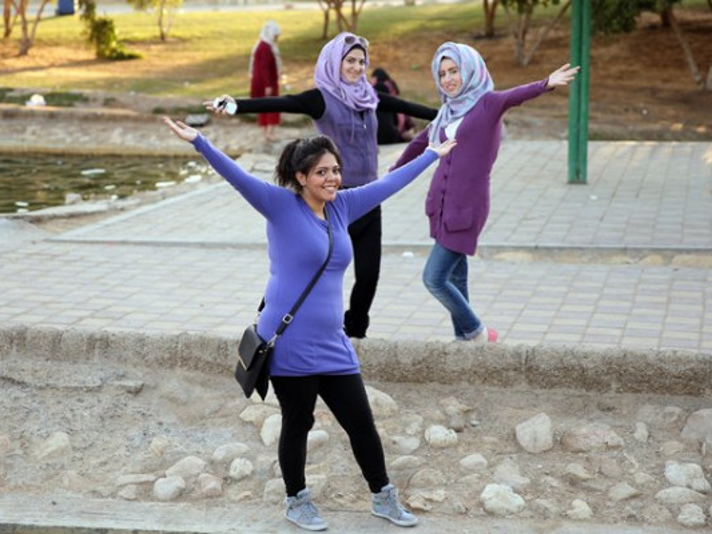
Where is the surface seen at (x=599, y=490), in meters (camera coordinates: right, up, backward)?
(1.10, -1.02, -5.93)

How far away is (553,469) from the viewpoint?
6.12 m

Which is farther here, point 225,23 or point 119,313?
point 225,23

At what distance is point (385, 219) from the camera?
12077mm

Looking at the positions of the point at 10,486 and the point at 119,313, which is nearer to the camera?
the point at 10,486

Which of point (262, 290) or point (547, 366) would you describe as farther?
point (262, 290)

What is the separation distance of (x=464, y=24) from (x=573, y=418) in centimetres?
2491

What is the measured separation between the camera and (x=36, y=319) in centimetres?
853

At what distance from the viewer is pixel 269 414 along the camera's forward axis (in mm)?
6749

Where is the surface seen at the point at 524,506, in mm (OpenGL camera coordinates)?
(743, -1058, -5776)

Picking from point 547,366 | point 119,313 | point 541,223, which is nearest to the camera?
point 547,366

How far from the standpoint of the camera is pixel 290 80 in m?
24.1

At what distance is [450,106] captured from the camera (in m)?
7.07

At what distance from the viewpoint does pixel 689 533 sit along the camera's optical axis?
5.49 metres

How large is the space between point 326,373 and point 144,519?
112cm

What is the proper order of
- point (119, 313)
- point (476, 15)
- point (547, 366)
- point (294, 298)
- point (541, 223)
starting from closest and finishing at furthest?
point (294, 298) → point (547, 366) → point (119, 313) → point (541, 223) → point (476, 15)

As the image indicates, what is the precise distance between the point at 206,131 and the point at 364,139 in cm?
1257

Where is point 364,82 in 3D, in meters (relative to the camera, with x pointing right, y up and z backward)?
(0.05, 1.04, -7.36)

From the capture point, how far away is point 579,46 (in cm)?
1398

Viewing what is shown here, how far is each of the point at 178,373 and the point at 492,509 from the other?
2216 mm

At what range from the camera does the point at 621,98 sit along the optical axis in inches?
891

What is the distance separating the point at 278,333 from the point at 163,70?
21366 mm

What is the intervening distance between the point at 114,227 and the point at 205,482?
6175mm
